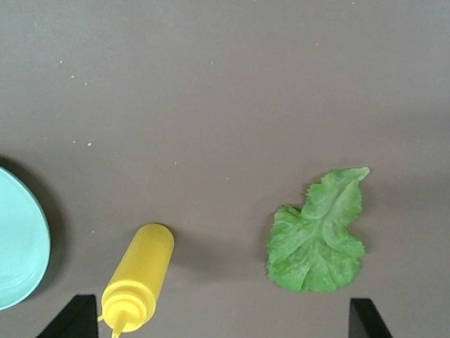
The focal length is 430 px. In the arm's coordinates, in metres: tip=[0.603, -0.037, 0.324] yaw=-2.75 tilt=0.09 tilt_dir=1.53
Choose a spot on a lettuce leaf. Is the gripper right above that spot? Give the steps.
Lettuce leaf: at (315, 255)
Where the gripper would land: (253, 147)
Error right in the picture ≈ 0.071 m
Error up in the picture ≈ -0.128 m
Picture right, in the arm's axes = (cos(yaw), sin(yaw)) = (cos(-2.75), sin(-2.75)) = (-0.924, -0.382)
Picture up, in the arm's axes = (-sin(yaw), cos(yaw)) = (0.382, -0.924)
Move = error right * picture right + error up * picture up = 0.071 * (-0.924, -0.382) + (-0.128) * (0.382, -0.924) = (-0.114, 0.091) m
New position = tip + move = (0.603, -0.037) + (-0.114, 0.091) = (0.489, 0.054) m
Distance to move = sqrt((-0.114)^2 + 0.091^2) = 0.146 m
Lined up (within 0.02 m)? 0.146 >= 0.02, so no
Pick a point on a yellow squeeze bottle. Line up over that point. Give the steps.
Yellow squeeze bottle: at (131, 296)
Where the gripper would land: (253, 147)
Error right in the picture ≈ -0.098 m
Error up in the picture ≈ -0.096 m
Picture right, in the arm's axes = (cos(yaw), sin(yaw)) = (cos(-2.75), sin(-2.75)) = (-0.924, -0.382)
Picture up, in the arm's axes = (-sin(yaw), cos(yaw)) = (0.382, -0.924)
Move = error right * picture right + error up * picture up = -0.098 * (-0.924, -0.382) + (-0.096) * (0.382, -0.924) = (0.054, 0.126) m
New position = tip + move = (0.603, -0.037) + (0.054, 0.126) = (0.657, 0.089) m
Distance to move = sqrt(0.054^2 + 0.126^2) = 0.137 m
Already lined up (within 0.02 m)? 0.137 >= 0.02, so no
